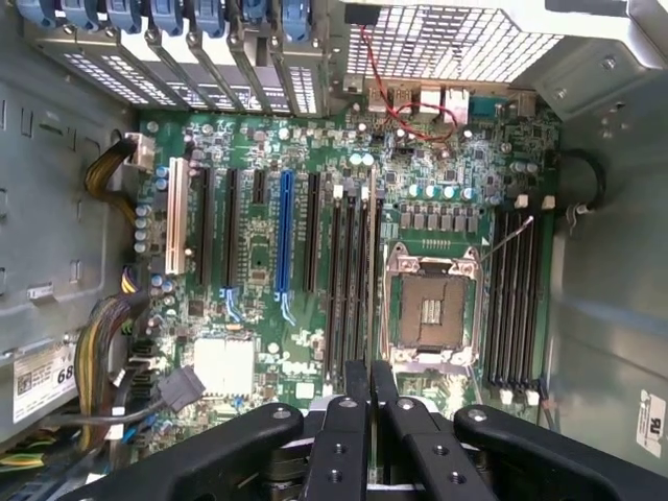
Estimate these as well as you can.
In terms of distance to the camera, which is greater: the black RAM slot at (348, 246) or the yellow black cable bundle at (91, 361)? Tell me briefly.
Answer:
That's the black RAM slot.
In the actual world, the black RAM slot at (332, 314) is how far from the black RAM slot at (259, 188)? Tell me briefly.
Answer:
Straight line: 11.0 cm.
